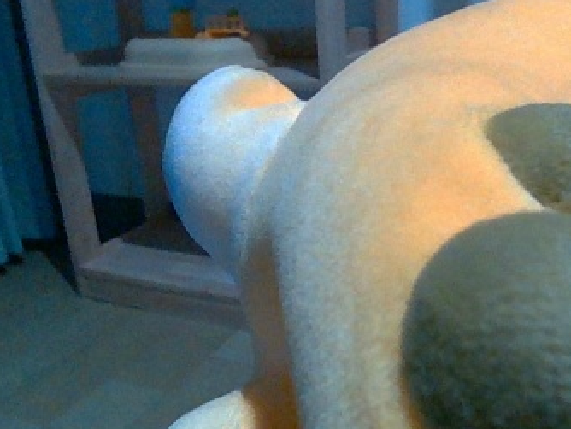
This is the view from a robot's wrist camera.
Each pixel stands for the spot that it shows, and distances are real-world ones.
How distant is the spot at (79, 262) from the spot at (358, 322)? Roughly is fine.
About 146 centimetres.
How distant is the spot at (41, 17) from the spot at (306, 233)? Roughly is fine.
About 134 centimetres.
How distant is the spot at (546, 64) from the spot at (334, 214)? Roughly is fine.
About 6 centimetres.
